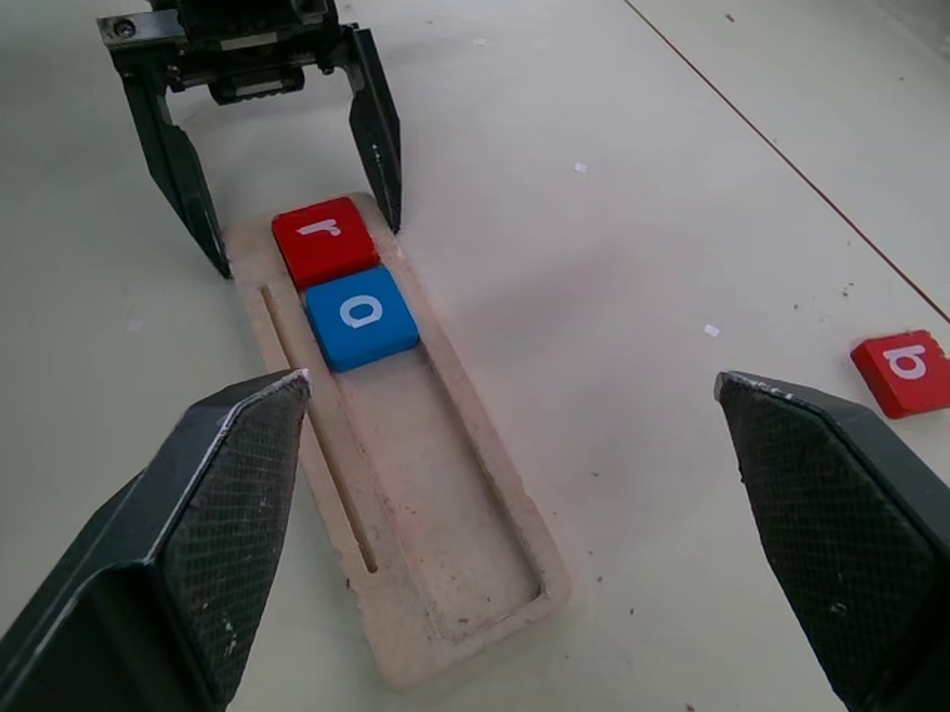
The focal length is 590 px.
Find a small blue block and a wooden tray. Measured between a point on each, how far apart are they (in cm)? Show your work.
Small blue block: at (361, 319), depth ≈ 19.9 cm
Wooden tray: at (450, 559), depth ≈ 16.9 cm
Difference across the image ≈ 7.8 cm
Depth difference = 19.9 - 16.9 = 3.0 cm
Straight-line distance = √(difference across the image² + depth difference²) = √(7.8² + 3.0²) = 8.4 cm
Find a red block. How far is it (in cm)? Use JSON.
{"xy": [906, 367], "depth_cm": 21.1}
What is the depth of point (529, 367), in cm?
20.4
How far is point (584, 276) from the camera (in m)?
0.225
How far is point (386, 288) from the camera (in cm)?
20.7
